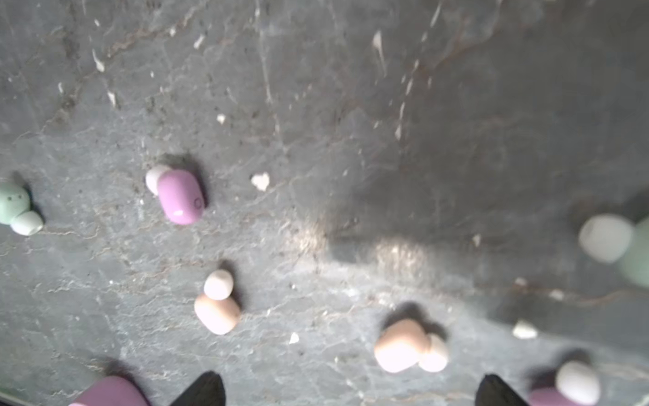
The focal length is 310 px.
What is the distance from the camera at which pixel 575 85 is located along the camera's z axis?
8.0 centimetres

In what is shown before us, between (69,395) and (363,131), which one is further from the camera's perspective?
(69,395)

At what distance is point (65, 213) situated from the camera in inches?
7.14

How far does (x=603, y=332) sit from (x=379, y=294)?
0.077m

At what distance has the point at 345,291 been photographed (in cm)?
12.9

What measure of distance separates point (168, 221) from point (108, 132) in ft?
0.148

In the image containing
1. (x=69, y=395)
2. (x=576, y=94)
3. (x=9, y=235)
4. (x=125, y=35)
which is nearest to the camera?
(x=576, y=94)

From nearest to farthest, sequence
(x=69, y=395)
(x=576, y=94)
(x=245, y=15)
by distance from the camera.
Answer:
(x=576, y=94), (x=245, y=15), (x=69, y=395)

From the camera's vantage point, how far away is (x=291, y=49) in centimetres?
10.8

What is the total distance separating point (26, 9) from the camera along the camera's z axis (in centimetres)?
14.6

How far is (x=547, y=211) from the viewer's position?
92 millimetres

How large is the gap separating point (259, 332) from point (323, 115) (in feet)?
0.341

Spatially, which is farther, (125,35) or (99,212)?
(99,212)

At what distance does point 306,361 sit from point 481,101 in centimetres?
13.0

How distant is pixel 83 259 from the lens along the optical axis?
189mm

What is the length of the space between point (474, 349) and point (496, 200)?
57 millimetres

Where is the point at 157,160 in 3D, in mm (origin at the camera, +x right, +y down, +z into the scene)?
(-73, -17, 145)

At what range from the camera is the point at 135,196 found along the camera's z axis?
0.157 metres

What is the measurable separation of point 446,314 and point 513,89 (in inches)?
3.06

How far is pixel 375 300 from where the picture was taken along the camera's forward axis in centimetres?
12.5

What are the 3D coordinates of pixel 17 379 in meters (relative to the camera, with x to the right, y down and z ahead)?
(-0.251, 0.137, 0.275)

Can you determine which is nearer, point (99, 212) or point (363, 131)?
point (363, 131)

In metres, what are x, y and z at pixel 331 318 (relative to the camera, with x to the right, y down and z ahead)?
(0.003, 0.048, 0.136)
